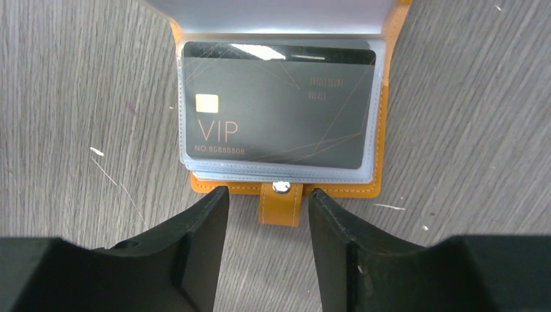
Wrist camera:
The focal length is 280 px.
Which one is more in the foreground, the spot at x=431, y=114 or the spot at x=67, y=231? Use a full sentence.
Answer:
Of the spot at x=431, y=114 and the spot at x=67, y=231, the shallower in depth is the spot at x=431, y=114.
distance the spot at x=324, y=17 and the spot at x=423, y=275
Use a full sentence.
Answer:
Between the spot at x=324, y=17 and the spot at x=423, y=275, the distance is 11.4 centimeters.
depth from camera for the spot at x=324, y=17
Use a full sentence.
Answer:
The distance between the lens and the spot at x=324, y=17 is 12.3 centimeters.
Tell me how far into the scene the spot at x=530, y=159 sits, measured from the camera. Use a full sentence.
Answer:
From the viewpoint of this photo, the spot at x=530, y=159 is 14.2 centimeters away.
